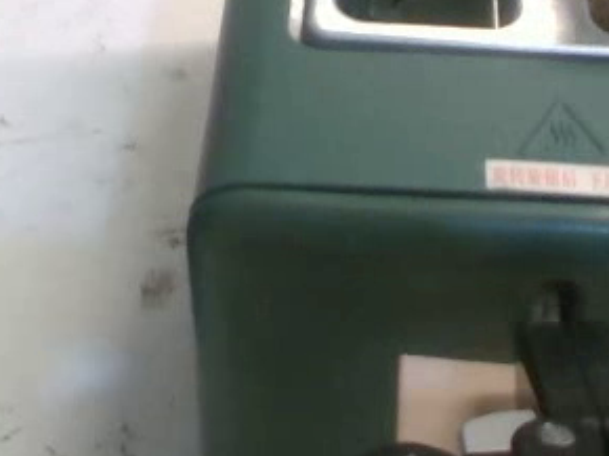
1. Checking: how far is the spot at pixel [439, 148] from the spot at pixel [204, 320]?
1: 1.5 centimeters
2: 2.3 centimeters
3: 5.3 centimeters
4: 3.5 centimeters
3
2. Which is closest to the camera between the spot at pixel [225, 438] and the spot at pixel [208, 185]?
1: the spot at pixel [208, 185]
2: the spot at pixel [225, 438]
1
3. What's the depth of the spot at pixel [171, 377] in this frame?
1: 36.9 centimeters
2: 82.1 centimeters
3: 55.0 centimeters
4: 24.7 centimeters
1
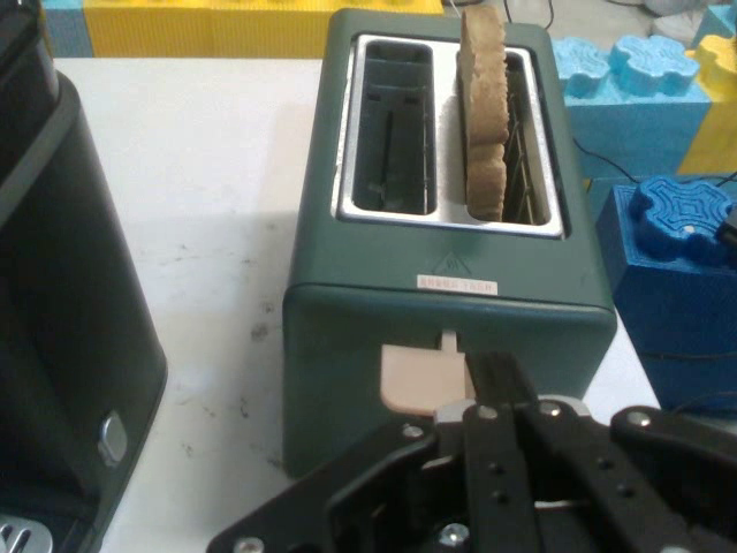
4. Checking: how far is the spot at pixel [417, 385] from the spot at pixel [665, 23]?
1: 238.1 centimeters
2: 790.4 centimeters
3: 433.8 centimeters
1
5. Which is closest to the camera between the spot at pixel [46, 218] and the spot at pixel [129, 267]?
1: the spot at pixel [129, 267]
2: the spot at pixel [46, 218]
2
6. What's the depth of the spot at pixel [601, 177] in this frame?
1: 56.7 centimeters
2: 122.2 centimeters
2
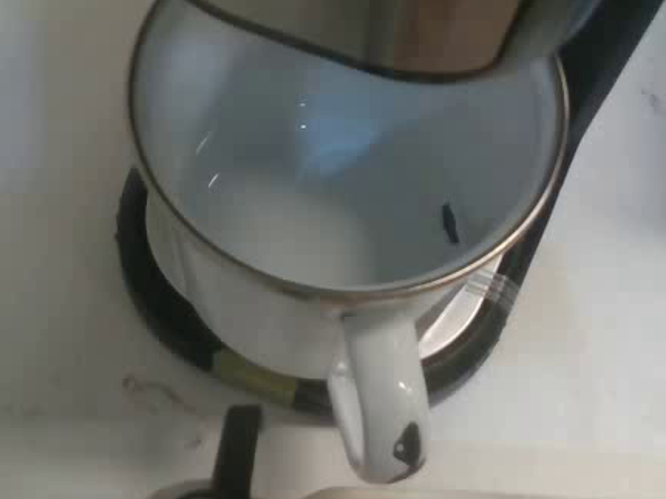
7. Checking: how far is the spot at pixel [481, 322] from the spot at pixel [320, 294]?
1: 9.1 centimeters
2: 5.6 centimeters
1
8. What's the depth of the spot at pixel [37, 331] in this frame?
1: 214.5 centimeters
2: 106.0 centimeters
3: 25.9 centimeters
4: 52.4 centimeters
3
